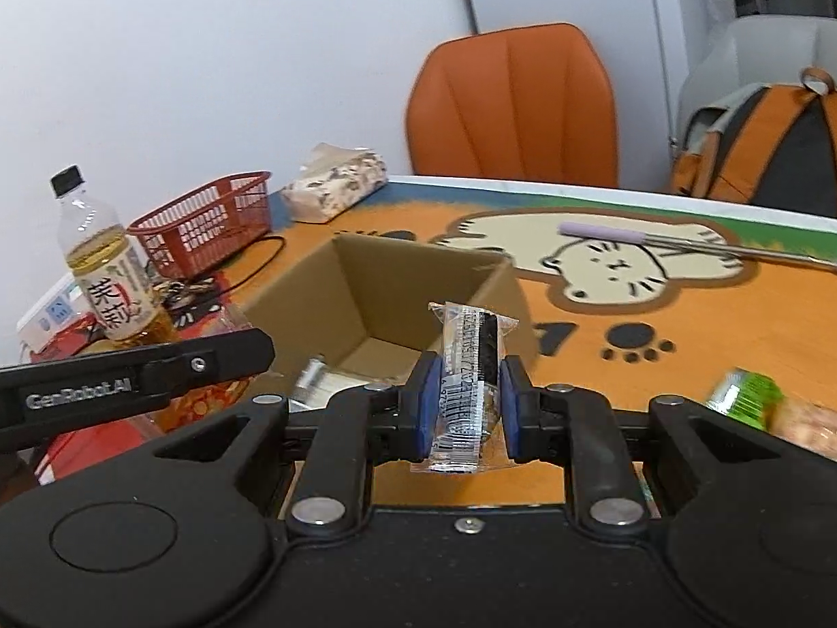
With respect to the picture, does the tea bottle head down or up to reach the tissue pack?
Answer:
Up
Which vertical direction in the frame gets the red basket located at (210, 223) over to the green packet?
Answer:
Down
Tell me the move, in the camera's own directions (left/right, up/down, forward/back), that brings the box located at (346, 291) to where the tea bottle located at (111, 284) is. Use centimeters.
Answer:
Left: 20.8 centimeters / up: 0.2 centimeters / back: 3.4 centimeters
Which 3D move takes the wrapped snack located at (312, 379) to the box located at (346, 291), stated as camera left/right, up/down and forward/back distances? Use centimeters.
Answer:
Right: 1.1 centimeters / up: 5.6 centimeters / forward: 6.1 centimeters
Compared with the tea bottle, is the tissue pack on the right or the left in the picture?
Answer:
Right
